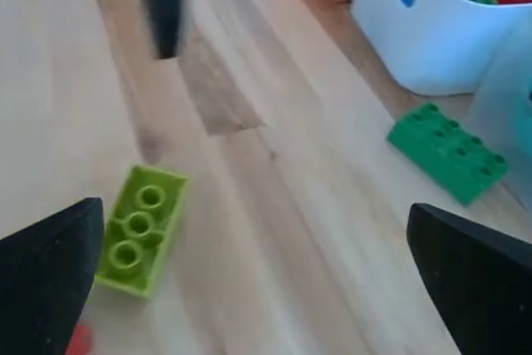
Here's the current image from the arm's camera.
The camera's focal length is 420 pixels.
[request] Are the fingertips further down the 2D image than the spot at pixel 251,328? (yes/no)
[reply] No.
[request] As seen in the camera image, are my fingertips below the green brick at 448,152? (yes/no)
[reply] Yes.
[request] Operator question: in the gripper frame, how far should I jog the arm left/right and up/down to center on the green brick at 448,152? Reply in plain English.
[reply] It's 5.0 in right and 1.4 in down in the gripper's frame.
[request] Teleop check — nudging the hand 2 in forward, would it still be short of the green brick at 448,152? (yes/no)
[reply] yes
